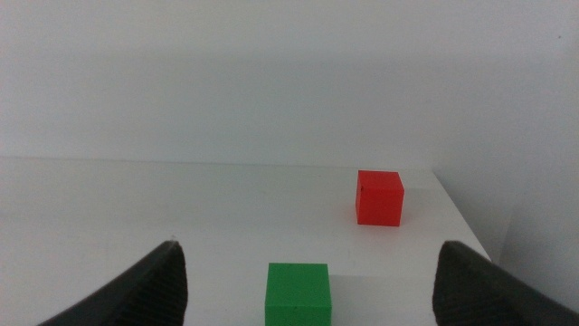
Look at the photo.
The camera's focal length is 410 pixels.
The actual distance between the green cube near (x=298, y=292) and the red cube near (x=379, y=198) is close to 8.0 in.
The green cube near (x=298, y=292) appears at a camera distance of 12.4 in.
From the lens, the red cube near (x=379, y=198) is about 19.0 in away.
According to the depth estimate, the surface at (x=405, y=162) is 25.7 in from the camera.
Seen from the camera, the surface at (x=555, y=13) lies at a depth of 22.0 in.
